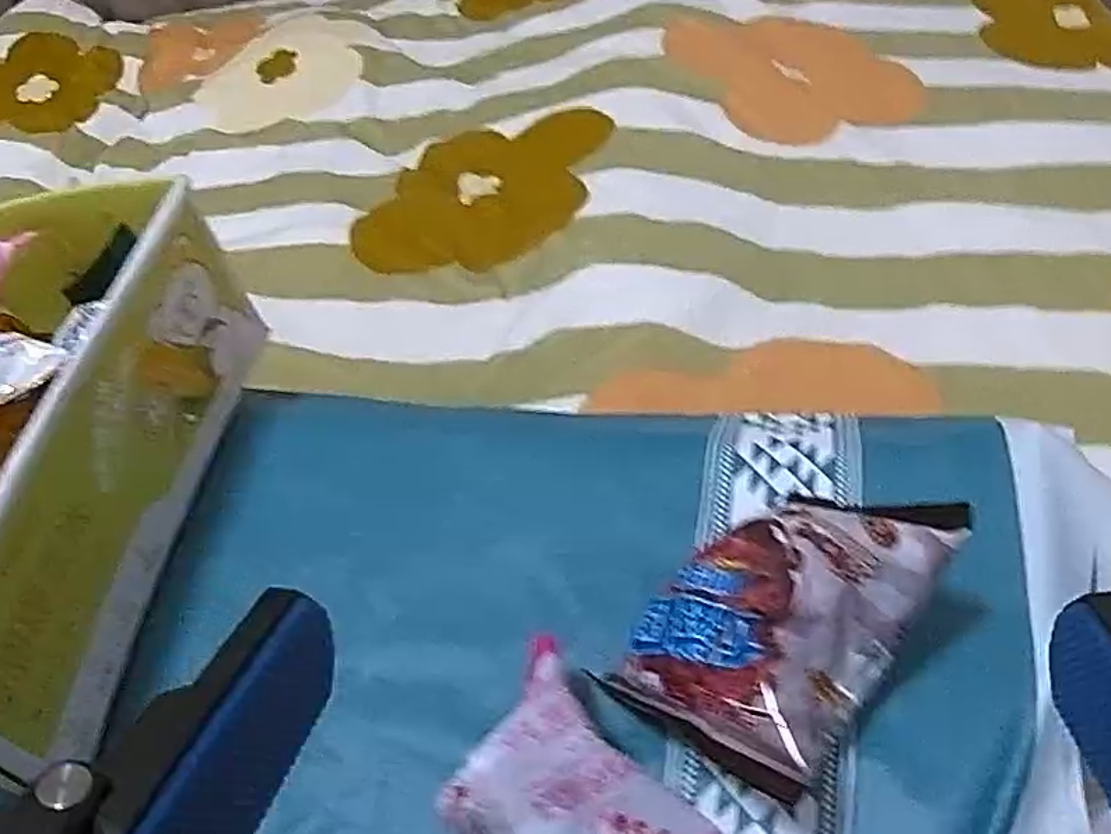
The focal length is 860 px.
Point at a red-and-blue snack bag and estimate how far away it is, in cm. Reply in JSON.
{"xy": [781, 635], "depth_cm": 26.5}
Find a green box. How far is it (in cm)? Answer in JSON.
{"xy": [67, 524], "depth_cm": 29.6}
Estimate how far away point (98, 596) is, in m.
0.315
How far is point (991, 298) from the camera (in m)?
0.678
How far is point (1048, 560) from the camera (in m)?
0.332
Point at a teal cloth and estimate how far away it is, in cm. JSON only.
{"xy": [403, 524], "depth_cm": 38.2}
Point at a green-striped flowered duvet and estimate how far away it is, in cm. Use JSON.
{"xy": [683, 188], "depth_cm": 76.4}
